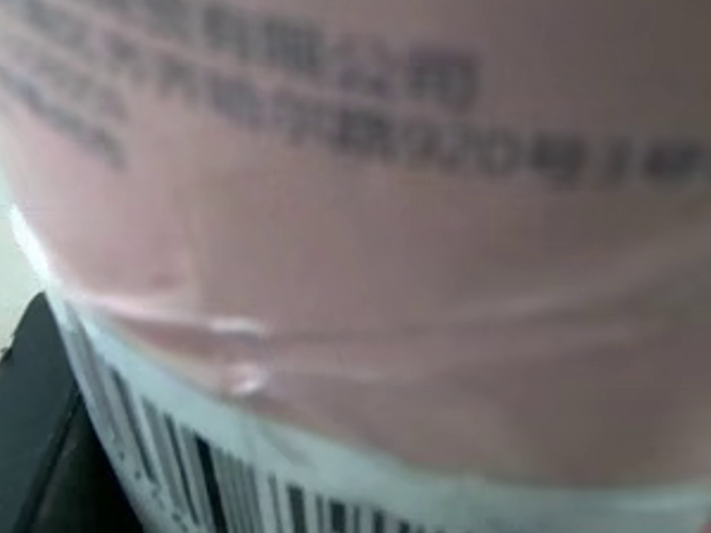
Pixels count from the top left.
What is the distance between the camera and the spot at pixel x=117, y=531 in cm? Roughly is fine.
7 cm
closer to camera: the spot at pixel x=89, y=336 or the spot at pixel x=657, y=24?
the spot at pixel x=657, y=24
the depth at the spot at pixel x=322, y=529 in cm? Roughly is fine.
5 cm
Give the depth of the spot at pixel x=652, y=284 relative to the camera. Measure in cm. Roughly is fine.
5 cm
